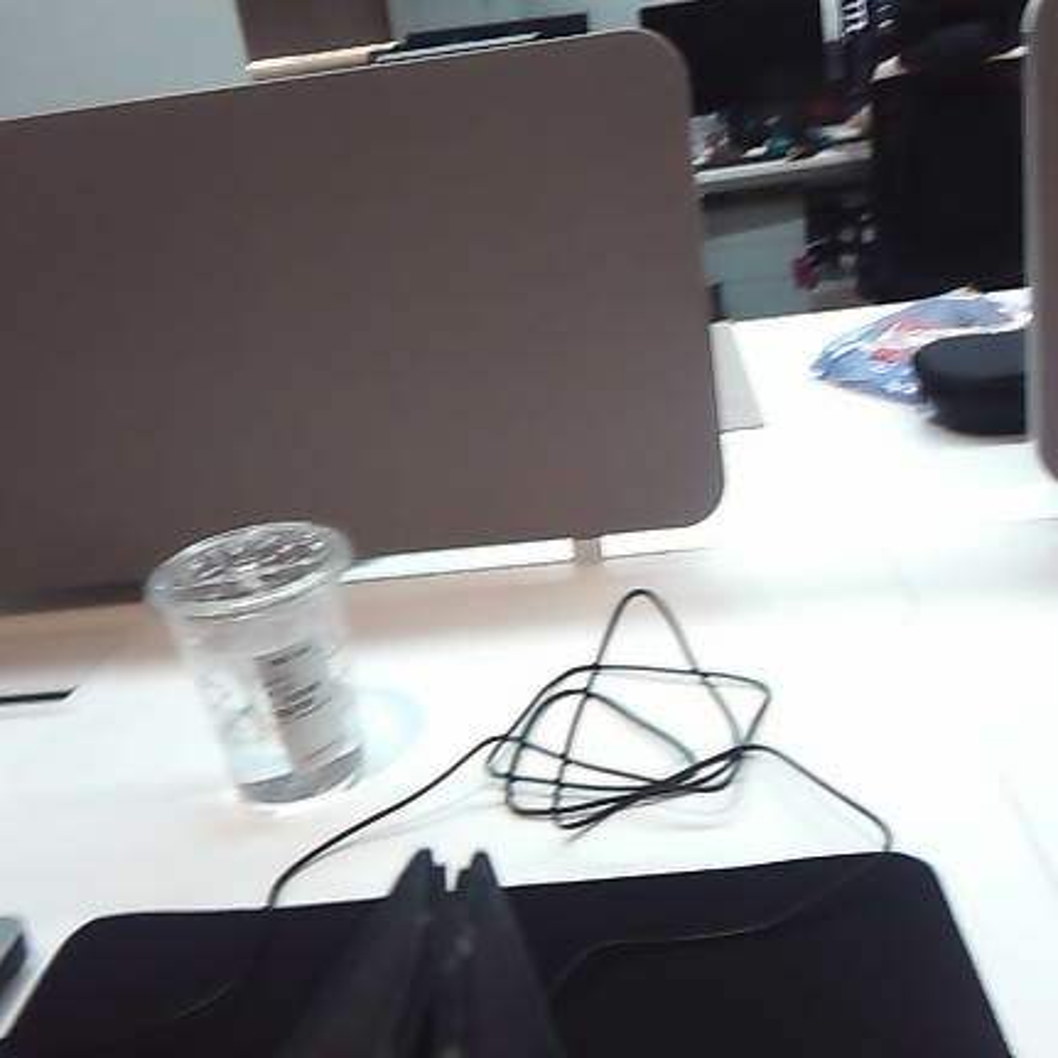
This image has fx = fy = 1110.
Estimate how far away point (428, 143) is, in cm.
68.1
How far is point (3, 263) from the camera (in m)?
0.73
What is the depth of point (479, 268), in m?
0.71
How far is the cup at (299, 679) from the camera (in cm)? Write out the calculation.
Actual span: about 13.7 cm
Edge pixels: (228, 533), (348, 781)
Apparent span = sqrt((348 - 228)^2 + (781 - 533)^2) = 276 px
Depth = focal length * actual span / apparent span = 1110 * 13.7 / 276 = 55.1 cm
